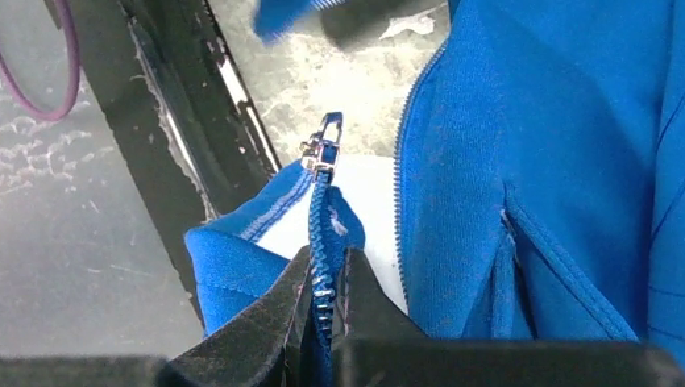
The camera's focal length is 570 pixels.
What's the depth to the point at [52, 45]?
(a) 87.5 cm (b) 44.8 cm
(b) 44.8 cm
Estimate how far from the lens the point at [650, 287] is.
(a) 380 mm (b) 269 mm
(b) 269 mm
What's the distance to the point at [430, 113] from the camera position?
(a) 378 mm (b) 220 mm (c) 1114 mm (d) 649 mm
(b) 220 mm
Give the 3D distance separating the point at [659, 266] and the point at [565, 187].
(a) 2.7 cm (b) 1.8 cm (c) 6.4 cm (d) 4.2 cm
(c) 6.4 cm
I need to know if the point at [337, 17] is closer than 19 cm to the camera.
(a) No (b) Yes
(a) No
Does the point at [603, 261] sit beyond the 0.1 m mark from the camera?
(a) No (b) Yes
(b) Yes
